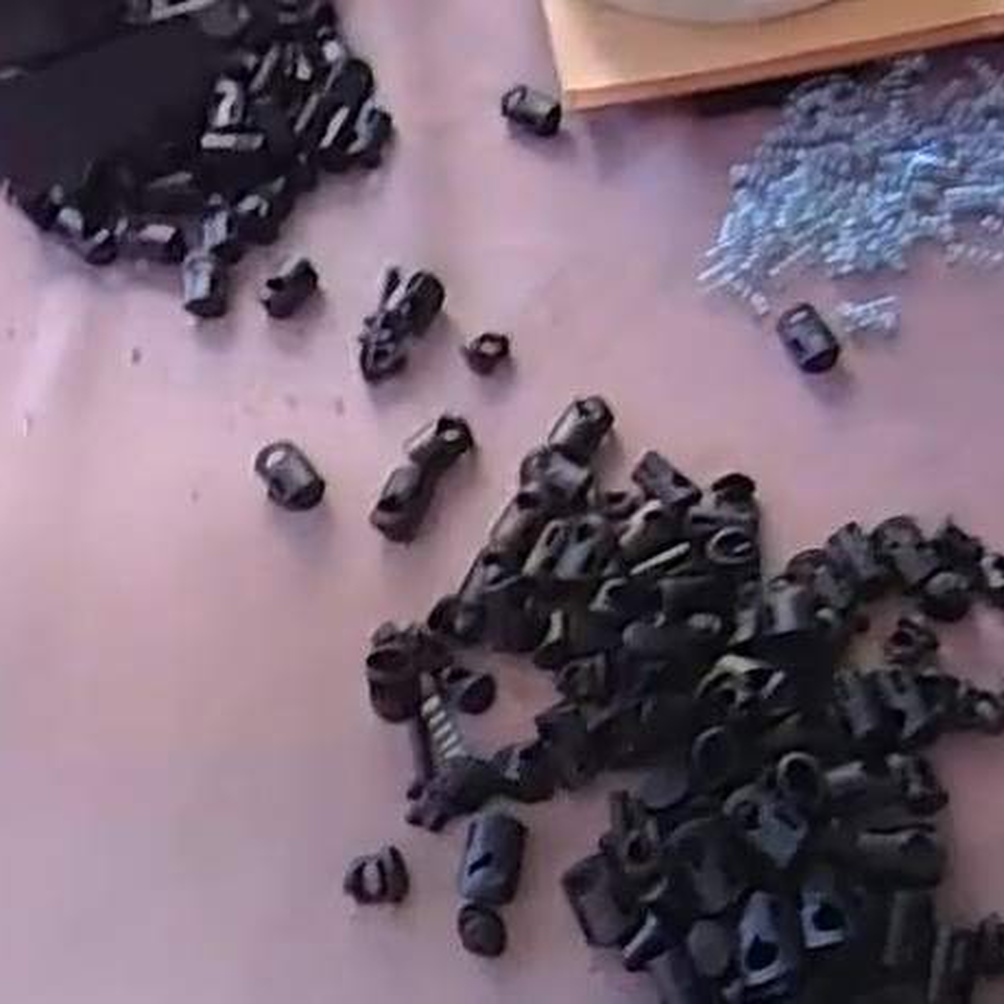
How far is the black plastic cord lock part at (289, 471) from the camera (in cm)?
35.4
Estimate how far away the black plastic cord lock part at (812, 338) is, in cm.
36.7
